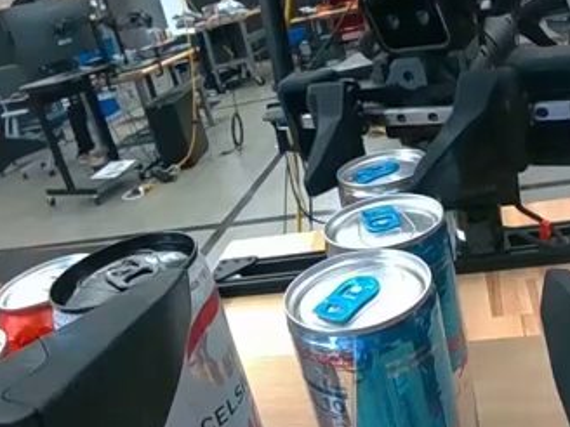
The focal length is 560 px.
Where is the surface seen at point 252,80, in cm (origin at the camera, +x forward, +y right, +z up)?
(601.9, -33.9, 142.9)

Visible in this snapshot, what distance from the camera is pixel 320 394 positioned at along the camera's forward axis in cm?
19.2

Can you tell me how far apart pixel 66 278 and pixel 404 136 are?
0.213 m

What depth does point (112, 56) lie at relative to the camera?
4.665 m

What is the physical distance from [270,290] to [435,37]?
51.9 cm

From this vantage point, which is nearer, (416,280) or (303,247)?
(416,280)

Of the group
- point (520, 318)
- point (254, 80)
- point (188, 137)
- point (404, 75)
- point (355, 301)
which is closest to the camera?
point (355, 301)

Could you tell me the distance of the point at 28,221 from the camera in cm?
412.0

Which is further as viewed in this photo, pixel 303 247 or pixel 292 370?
pixel 303 247

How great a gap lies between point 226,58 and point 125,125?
4.520ft

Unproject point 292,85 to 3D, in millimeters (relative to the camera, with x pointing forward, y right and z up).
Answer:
(361, 5, 83)

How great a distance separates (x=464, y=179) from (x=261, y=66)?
6.014 m

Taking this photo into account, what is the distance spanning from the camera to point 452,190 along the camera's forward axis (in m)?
0.272

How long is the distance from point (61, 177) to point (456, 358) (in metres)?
4.857

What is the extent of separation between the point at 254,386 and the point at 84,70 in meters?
4.208

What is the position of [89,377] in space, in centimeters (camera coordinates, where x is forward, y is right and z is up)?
(6.8, -2.3, -1.9)

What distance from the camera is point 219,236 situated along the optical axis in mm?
3105

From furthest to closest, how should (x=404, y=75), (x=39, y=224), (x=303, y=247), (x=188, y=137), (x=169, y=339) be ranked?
1. (x=188, y=137)
2. (x=39, y=224)
3. (x=303, y=247)
4. (x=404, y=75)
5. (x=169, y=339)

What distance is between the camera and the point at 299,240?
2.916 ft

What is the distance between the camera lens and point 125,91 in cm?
520.3

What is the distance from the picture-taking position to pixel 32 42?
3.850m

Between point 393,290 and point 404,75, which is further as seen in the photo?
point 404,75

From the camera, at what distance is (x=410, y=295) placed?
0.186m
